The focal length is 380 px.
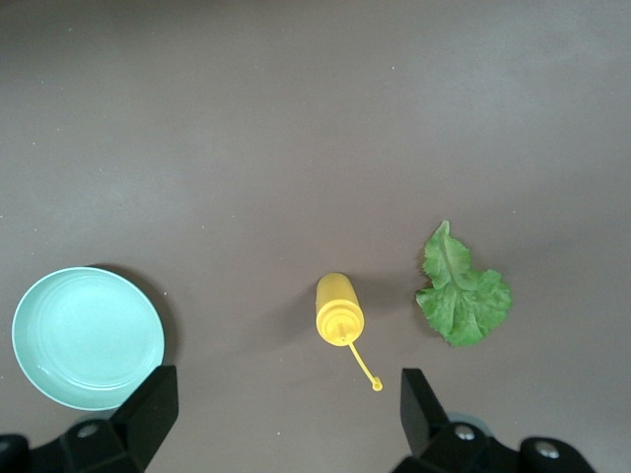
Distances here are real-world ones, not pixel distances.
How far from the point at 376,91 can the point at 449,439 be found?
0.451 metres

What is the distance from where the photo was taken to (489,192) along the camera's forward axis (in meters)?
0.500

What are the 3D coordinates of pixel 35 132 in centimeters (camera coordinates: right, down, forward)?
(-36.5, -13.7, 48.7)

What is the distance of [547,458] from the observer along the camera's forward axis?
0.092 meters

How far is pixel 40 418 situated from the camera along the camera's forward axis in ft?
1.774

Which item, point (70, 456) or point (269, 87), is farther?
point (269, 87)

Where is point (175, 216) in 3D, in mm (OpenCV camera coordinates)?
(-189, -29, 502)

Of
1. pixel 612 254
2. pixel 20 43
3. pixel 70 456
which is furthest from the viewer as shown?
pixel 612 254

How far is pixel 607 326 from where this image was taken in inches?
20.73

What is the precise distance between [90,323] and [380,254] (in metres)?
0.405

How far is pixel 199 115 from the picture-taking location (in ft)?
1.591

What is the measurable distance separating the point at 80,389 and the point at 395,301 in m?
0.451

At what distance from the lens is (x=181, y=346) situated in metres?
0.527

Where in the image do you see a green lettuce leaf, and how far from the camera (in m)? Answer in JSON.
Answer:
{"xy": [458, 292], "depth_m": 0.510}

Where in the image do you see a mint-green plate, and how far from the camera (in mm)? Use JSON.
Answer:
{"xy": [87, 336], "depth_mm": 518}

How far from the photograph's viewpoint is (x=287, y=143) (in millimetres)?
490

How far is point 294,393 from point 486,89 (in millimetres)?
482

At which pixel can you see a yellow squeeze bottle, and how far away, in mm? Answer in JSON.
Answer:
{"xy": [338, 308], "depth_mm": 373}

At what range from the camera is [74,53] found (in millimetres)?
474

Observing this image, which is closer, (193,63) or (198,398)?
(193,63)
